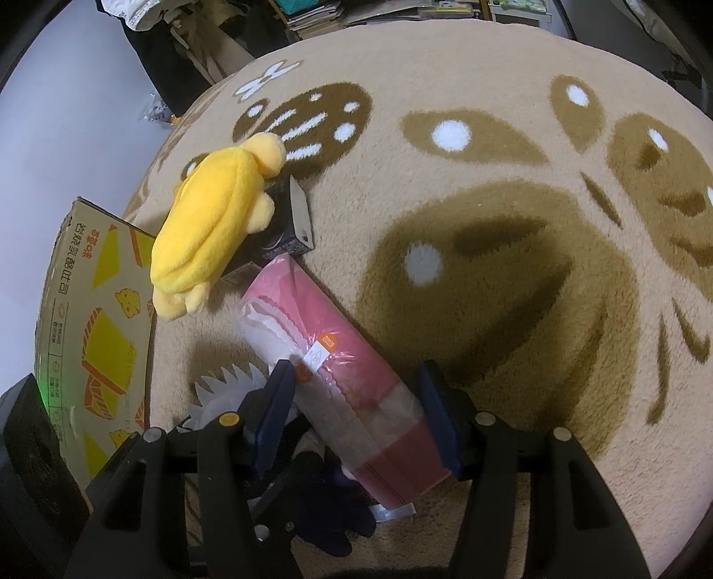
From the camera's viewpoint, the farther of the pink plastic-wrapped pack at (338, 369) and point (433, 104) is point (433, 104).
The direct distance between point (363, 209) and point (144, 341) works out to 220 mm.
As the crow flies, point (451, 416) to the pink plastic-wrapped pack at (338, 369) is 53 mm.
In camera coordinates, point (150, 344) has a depth of 200 mm.
The direct distance between point (150, 344) and point (433, 104) works out to 306 mm.
